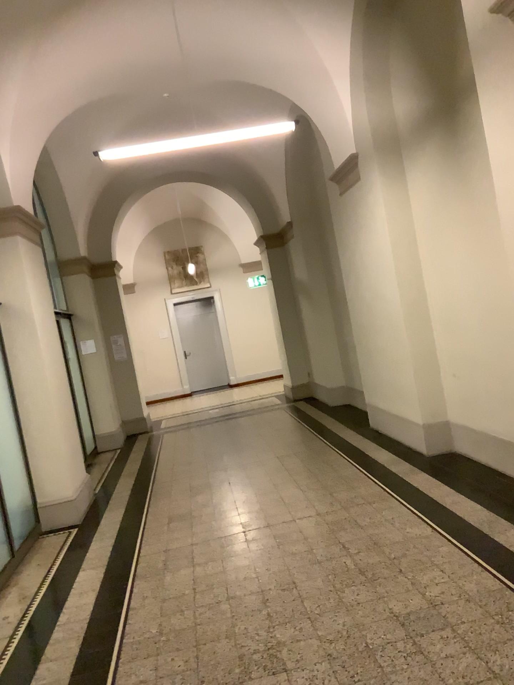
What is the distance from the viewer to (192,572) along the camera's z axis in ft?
12.2

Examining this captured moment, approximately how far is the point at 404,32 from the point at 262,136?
1464mm

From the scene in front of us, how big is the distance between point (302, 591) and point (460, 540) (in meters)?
1.04

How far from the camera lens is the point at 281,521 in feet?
14.2

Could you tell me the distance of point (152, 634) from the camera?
121 inches

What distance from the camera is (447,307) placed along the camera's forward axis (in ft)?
15.9

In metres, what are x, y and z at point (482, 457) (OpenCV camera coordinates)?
(1.91, 1.03, 4.82)

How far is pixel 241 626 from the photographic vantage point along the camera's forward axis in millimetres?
2980

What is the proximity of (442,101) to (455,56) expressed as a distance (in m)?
0.38

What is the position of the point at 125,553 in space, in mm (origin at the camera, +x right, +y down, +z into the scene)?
(-966, 1628, 4246)

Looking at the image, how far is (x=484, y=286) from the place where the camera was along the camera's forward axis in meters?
4.34

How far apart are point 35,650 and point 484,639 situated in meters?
2.33

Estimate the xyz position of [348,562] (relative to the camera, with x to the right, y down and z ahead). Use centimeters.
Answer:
(56, 138, 348)

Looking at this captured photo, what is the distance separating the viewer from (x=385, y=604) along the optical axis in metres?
2.93

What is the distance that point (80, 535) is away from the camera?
4.90 meters

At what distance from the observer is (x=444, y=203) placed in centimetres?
460
